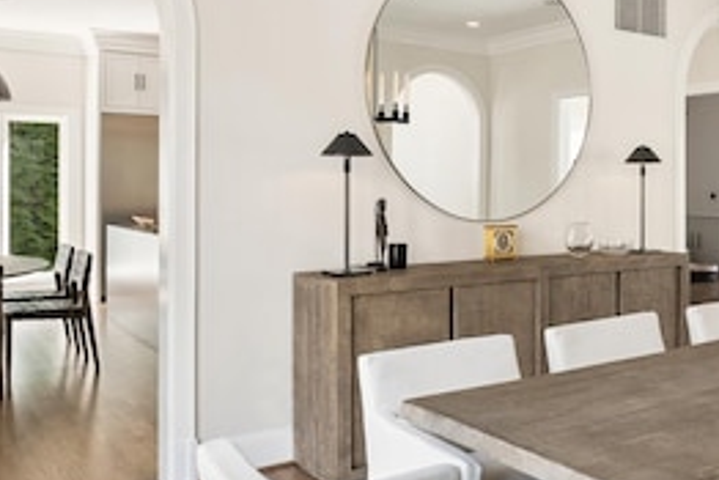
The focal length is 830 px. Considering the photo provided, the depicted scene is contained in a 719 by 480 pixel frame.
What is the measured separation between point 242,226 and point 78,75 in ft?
21.8

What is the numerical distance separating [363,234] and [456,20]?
1.24 metres

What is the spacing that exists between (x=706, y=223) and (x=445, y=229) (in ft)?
12.8

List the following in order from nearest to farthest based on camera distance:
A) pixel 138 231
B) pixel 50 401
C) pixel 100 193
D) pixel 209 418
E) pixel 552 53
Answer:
pixel 209 418, pixel 552 53, pixel 50 401, pixel 138 231, pixel 100 193

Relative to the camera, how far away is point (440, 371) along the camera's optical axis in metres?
2.45

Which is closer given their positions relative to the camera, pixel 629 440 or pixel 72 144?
pixel 629 440

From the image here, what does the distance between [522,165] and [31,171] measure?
21.8 feet

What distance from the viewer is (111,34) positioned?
9124 mm

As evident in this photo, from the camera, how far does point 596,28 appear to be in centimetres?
472

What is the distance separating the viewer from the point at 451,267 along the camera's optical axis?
4.10 metres

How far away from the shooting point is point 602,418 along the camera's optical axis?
187 cm

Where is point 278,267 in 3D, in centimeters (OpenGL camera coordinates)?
(-33, -11, -393)

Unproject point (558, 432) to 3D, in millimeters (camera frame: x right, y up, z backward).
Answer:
(436, -415, -1785)

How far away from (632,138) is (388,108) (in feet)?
5.62

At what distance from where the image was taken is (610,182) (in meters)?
4.86

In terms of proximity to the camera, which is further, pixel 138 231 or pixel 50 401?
pixel 138 231

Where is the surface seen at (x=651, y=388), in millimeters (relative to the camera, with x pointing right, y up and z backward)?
(773, -394, -2119)

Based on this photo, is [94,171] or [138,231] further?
[94,171]

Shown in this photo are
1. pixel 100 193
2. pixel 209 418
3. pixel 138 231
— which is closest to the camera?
pixel 209 418

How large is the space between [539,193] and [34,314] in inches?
140

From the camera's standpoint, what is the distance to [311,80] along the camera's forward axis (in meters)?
3.93

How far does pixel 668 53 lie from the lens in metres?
5.00

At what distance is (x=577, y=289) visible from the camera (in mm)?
4225
